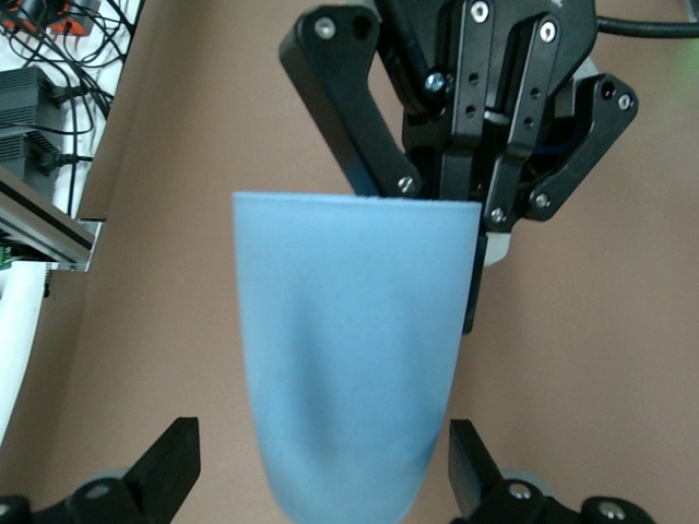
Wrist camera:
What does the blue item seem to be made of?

Soft, cloth-like material

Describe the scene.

A black mechanical gripper at the top holds a light blue item with a straight top edge and a rounded bottom, in front of a plain brown surface. Two dark fingertips reach in from the bottom corners. At the upper left there are tangled black cables, grey devices and part of a metal frame.

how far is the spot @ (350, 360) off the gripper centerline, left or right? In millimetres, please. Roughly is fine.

right by 9

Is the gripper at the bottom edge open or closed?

Open

